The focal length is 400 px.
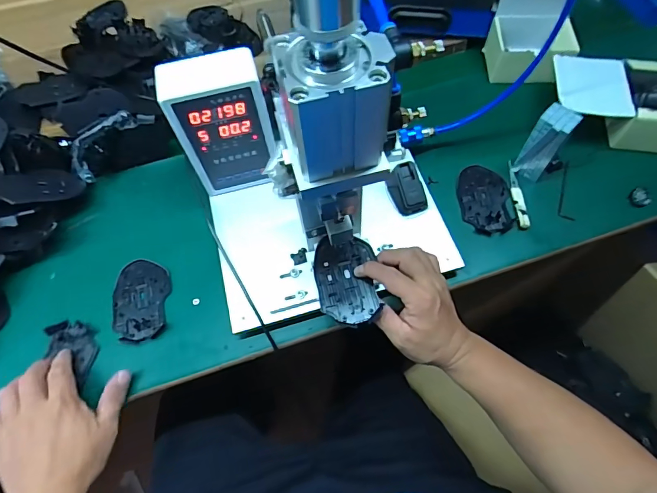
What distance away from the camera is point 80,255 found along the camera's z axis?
580mm

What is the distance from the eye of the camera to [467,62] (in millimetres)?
727

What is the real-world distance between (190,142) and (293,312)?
23.9 cm

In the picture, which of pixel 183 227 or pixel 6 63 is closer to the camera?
pixel 183 227

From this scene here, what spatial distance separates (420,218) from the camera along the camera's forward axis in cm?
55.8

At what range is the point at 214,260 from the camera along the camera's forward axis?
0.56 metres

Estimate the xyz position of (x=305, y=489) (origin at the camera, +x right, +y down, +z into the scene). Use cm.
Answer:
(-3.1, 33.2, 55.7)

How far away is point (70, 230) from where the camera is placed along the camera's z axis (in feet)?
1.96

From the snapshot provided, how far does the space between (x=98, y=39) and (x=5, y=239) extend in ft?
1.32

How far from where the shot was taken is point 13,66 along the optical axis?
739 mm

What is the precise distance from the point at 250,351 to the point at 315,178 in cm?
29.3

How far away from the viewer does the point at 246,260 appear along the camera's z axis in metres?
0.54

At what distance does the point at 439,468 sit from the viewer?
0.60m

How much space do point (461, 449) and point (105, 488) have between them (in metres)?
0.95

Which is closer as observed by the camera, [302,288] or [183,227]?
[302,288]

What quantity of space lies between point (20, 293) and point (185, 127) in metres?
0.33

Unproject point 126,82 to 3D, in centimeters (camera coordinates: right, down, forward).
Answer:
(-32.2, -26.2, 64.7)

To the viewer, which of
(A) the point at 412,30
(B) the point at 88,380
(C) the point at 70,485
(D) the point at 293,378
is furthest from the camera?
(D) the point at 293,378

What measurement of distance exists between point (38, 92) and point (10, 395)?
1.600 ft

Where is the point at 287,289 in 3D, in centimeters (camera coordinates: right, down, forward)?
(-5.1, 5.3, 50.6)

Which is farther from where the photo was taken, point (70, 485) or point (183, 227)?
point (183, 227)

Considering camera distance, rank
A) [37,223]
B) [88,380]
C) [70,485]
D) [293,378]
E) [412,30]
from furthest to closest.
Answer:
[293,378]
[412,30]
[37,223]
[88,380]
[70,485]

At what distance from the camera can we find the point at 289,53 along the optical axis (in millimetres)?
248
